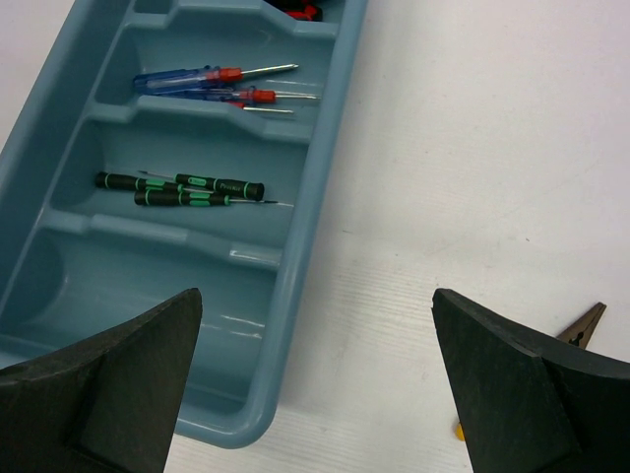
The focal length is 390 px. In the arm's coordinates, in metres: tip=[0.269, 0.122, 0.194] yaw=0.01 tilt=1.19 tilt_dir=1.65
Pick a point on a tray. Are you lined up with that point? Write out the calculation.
Tray: at (91, 258)
Where the gripper would land if lowered vertically: (353, 343)
Error right in the image ≈ -0.253 m
Error up in the image ≈ 0.082 m
Image right, in the arm's axes = (cos(yaw), sin(yaw)) = (cos(0.01), sin(0.01)) = (1.000, 0.010)
Image up, in the arm's axes = (-sin(yaw), cos(yaw)) = (-0.010, 1.000)
Move = error right * image right + error up * image up = -0.253 * (1.000, 0.010) + 0.082 * (-0.010, 1.000) = (-0.254, 0.079) m
New position = tip + move = (0.269, 0.122) + (-0.254, 0.079) = (0.015, 0.201) m
Length of the move = sqrt((-0.254)^2 + 0.079^2) = 0.266 m
Lined up (within 0.02 m)? 0.266 >= 0.02, so no
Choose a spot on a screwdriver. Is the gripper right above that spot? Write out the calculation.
Screwdriver: at (182, 79)
Where the gripper would land if lowered vertically: (353, 343)
Error right in the image ≈ -0.169 m
Error up in the image ≈ 0.271 m
Image right, in the arm's axes = (cos(yaw), sin(yaw)) = (cos(0.01), sin(0.01)) = (1.000, 0.010)
Image up, in the arm's axes = (-sin(yaw), cos(yaw)) = (-0.010, 1.000)
Move = error right * image right + error up * image up = -0.169 * (1.000, 0.010) + 0.271 * (-0.010, 1.000) = (-0.172, 0.269) m
New position = tip + move = (0.269, 0.122) + (-0.172, 0.269) = (0.097, 0.391) m
Length of the move = sqrt((-0.172)^2 + 0.269^2) = 0.319 m
Lined up (within 0.02 m)? 0.319 >= 0.02, so no
